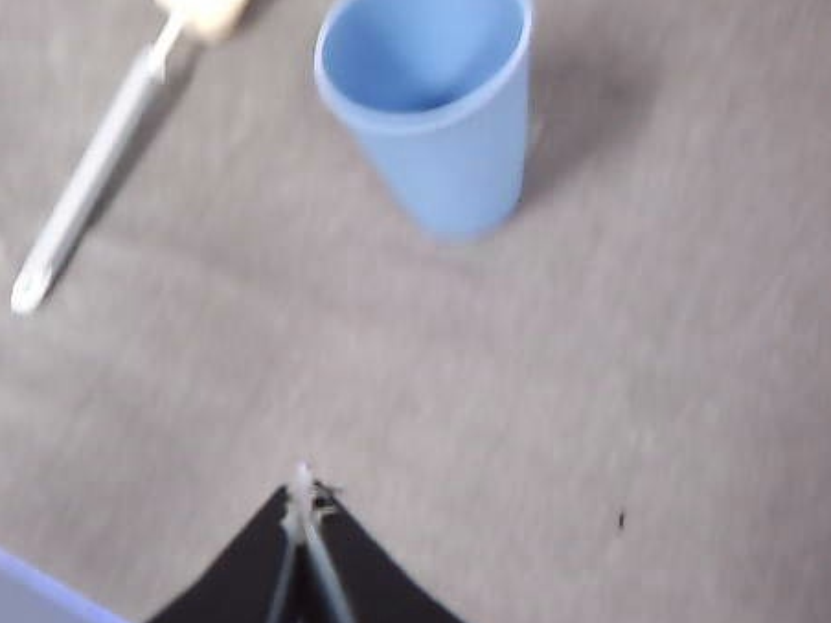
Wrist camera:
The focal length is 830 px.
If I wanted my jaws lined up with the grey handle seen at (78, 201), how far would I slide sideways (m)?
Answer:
left 0.13 meters
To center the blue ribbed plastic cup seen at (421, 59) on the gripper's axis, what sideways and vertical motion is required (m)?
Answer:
right 0.05 meters, up 0.06 meters
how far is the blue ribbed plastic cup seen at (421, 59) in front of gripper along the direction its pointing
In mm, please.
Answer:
276 millimeters
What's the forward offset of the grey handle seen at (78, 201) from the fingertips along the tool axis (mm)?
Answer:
362 millimeters
